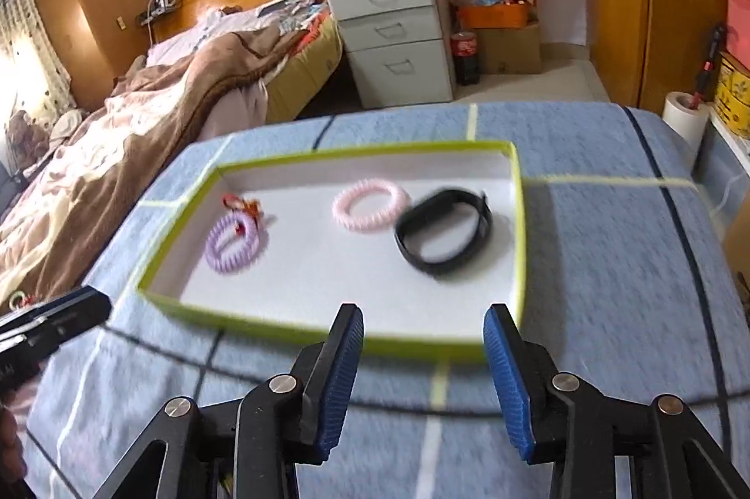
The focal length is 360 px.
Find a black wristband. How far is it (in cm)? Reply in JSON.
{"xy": [438, 207], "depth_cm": 23.8}
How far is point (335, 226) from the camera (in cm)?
26.3
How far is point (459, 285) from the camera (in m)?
0.210
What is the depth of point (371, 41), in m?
1.210
